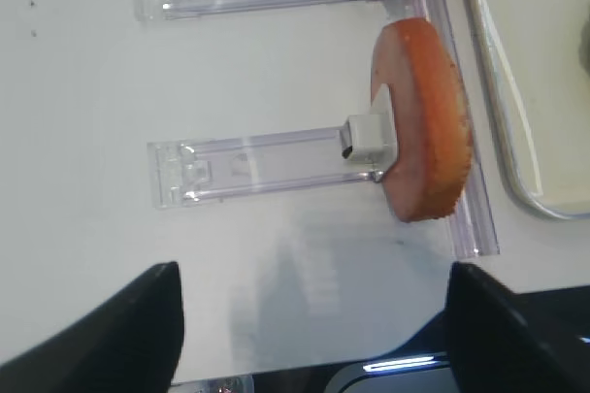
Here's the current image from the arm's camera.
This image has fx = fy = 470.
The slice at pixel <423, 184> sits 8.7 cm from the gripper's fingertips.
